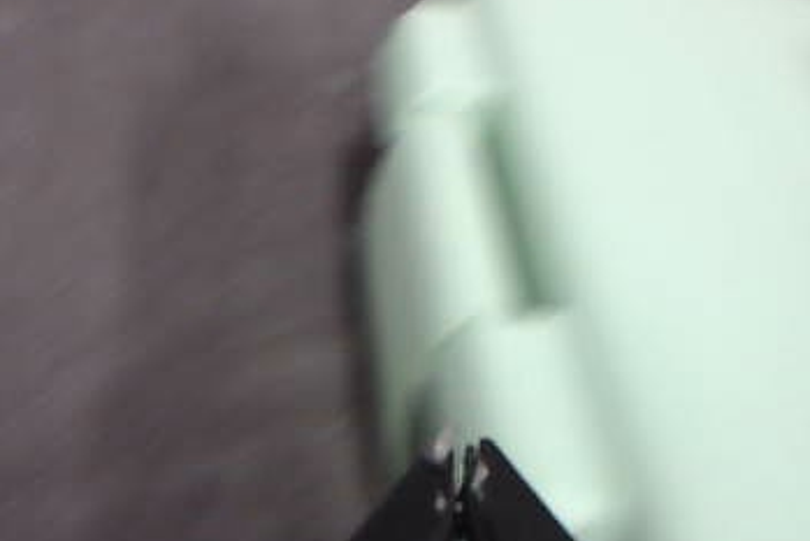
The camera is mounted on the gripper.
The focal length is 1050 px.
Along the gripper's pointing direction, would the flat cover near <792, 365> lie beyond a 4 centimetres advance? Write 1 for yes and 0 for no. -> 1
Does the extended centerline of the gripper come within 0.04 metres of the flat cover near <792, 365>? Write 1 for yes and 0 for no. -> 0
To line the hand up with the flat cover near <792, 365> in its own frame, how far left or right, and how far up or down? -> right by 6.8 centimetres and down by 3.3 centimetres
